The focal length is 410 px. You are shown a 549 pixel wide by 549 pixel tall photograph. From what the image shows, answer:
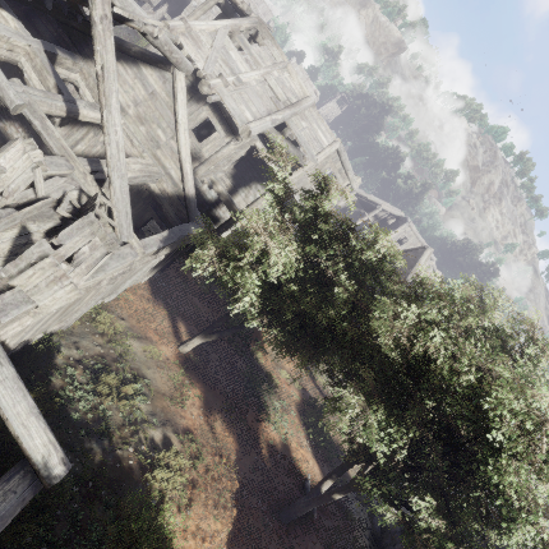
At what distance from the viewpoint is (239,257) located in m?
10.7

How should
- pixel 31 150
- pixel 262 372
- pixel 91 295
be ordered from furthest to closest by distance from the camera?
pixel 262 372 → pixel 91 295 → pixel 31 150

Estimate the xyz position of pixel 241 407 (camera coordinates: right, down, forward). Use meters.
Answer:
(-1.13, 4.53, 13.77)

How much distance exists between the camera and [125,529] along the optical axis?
769cm

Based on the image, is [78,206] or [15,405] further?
[78,206]

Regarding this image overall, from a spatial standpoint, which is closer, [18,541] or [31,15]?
[18,541]

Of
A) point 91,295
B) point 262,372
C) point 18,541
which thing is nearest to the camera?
point 18,541

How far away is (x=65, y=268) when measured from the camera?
23.5 feet

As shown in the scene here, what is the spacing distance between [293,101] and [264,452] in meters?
15.2

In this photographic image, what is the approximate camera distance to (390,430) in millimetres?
9467

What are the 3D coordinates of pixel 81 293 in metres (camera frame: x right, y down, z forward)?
(-3.09, 0.30, 6.38)

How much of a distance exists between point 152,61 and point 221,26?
620 cm

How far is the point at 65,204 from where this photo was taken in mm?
8253

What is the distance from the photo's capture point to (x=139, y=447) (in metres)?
9.51

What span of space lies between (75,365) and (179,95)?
890 centimetres

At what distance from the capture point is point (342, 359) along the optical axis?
459 inches

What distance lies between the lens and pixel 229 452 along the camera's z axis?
1178 centimetres

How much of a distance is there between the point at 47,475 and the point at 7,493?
0.52 metres

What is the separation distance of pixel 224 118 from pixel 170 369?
10.3 m

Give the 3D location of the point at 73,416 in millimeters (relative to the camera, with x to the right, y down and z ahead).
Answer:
(-4569, 3228, 9018)

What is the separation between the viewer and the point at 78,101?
11423 millimetres

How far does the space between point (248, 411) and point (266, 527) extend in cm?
381

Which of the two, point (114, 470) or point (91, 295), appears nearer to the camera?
point (114, 470)
